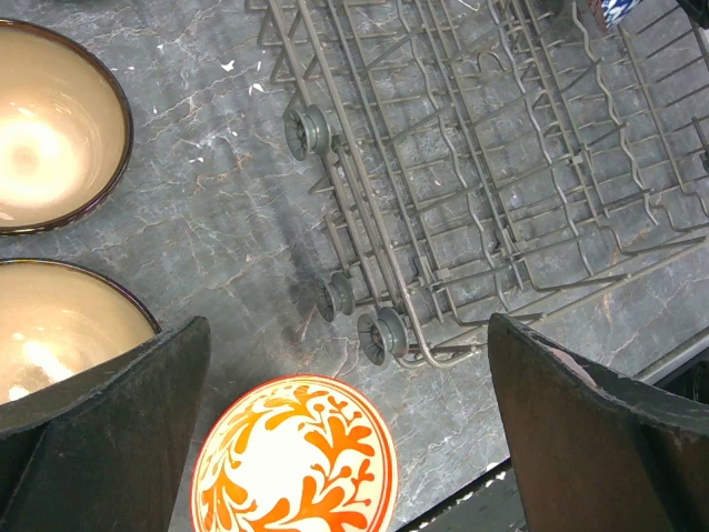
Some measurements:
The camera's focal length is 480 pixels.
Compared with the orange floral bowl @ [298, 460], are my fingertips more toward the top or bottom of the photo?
Top.

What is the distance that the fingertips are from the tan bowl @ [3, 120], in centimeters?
25.2 cm.

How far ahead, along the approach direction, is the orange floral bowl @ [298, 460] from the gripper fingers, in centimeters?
1.7 cm.

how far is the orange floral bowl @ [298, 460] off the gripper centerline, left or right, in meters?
Left 0.032 m.

